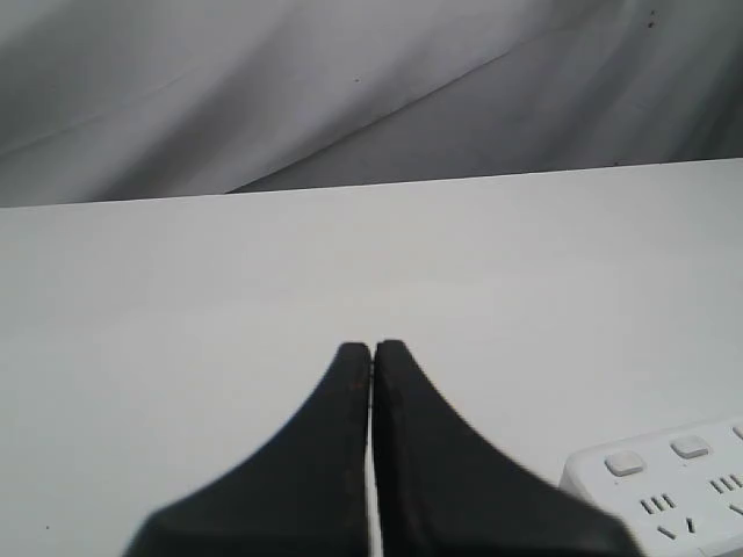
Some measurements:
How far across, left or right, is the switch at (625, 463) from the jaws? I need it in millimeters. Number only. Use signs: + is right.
125
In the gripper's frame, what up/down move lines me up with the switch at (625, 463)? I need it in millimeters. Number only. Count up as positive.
-127
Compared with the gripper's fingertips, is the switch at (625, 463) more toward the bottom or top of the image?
bottom
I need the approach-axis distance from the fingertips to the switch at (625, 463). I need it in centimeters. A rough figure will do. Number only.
13
